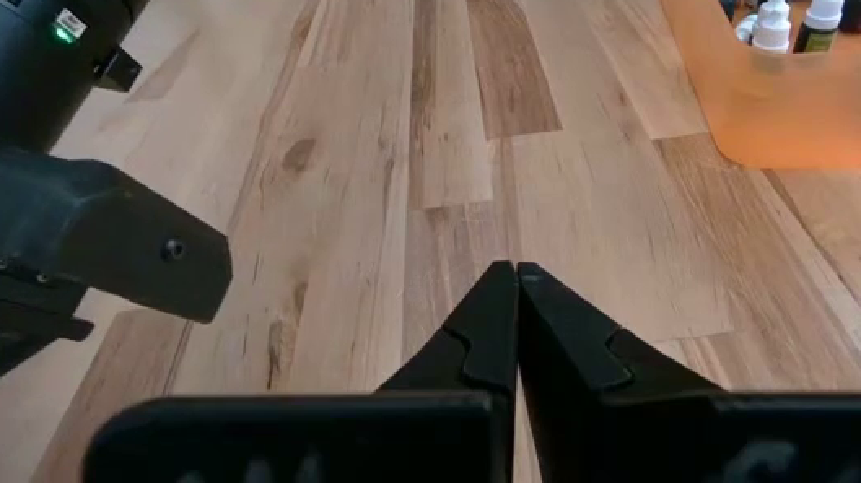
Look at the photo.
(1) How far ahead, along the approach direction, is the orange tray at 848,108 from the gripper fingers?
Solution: 13 cm
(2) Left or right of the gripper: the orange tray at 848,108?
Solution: right
